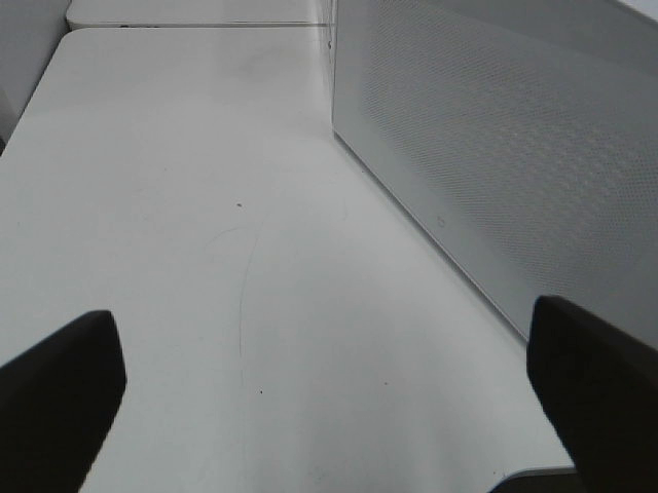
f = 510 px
If you measured from the camera, would the swung-out door at column 494, row 154 or the spot at column 198, row 65 be closer? Reply in plain English. Answer: Between the swung-out door at column 494, row 154 and the spot at column 198, row 65, the lens is nearest to the swung-out door at column 494, row 154.
At what distance from the camera does the spot at column 218, row 255 appear? Reply in plain English. Answer: The depth of the spot at column 218, row 255 is 452 mm.
What's the length of the vector from the swung-out door at column 494, row 154 to the spot at column 656, row 406? Reply in plain English. Answer: The segment joining the swung-out door at column 494, row 154 and the spot at column 656, row 406 has a length of 286 mm.
Tell me how far into the scene the spot at column 656, row 406 sits, measured from the camera. Reply in plain English. Answer: The range from the camera to the spot at column 656, row 406 is 81 mm.
Q: distance between the spot at column 198, row 65 and the spot at column 180, row 116? Reply in plain English. Answer: The 3D distance between the spot at column 198, row 65 and the spot at column 180, row 116 comes to 106 mm.
